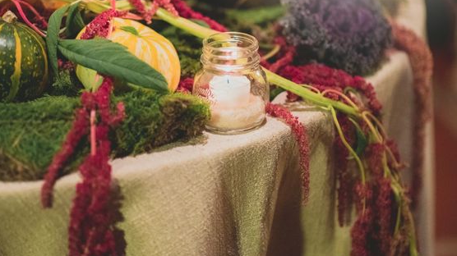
0.04 m of clearance, enough for the glass candle jar?
No
What does the white wax candle located at (237, 115) measure lengthwise? No need to be exact. Tell me briefly.
around 0.07 m
